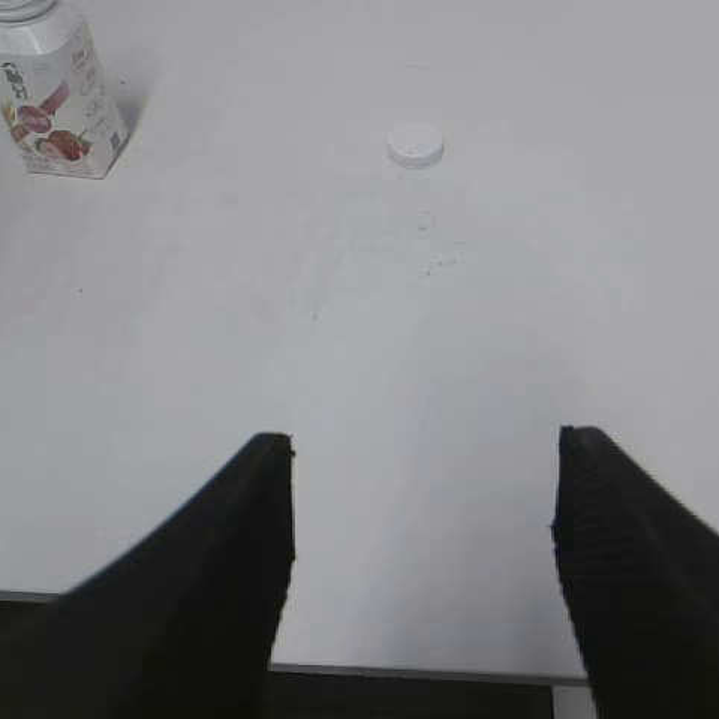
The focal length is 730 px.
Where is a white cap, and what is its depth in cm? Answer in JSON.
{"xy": [415, 146], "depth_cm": 52.7}
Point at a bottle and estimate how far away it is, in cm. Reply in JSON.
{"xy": [32, 45], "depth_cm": 43.2}
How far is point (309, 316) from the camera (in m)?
0.44
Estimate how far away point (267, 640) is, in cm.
10.5
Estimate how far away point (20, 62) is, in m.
0.44
